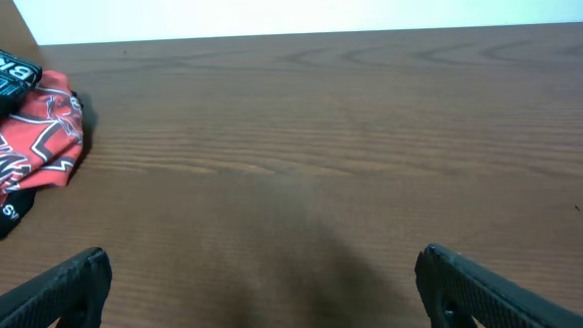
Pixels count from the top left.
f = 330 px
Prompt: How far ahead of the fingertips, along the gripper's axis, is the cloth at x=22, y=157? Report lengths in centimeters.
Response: Approx. 21.3 cm.

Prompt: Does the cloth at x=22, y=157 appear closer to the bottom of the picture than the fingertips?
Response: No.

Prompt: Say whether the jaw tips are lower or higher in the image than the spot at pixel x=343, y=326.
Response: The jaw tips are higher in the image.

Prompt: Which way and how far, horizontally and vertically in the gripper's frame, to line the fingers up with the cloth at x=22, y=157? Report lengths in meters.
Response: Move 0.240 m to the left and 0.079 m down.

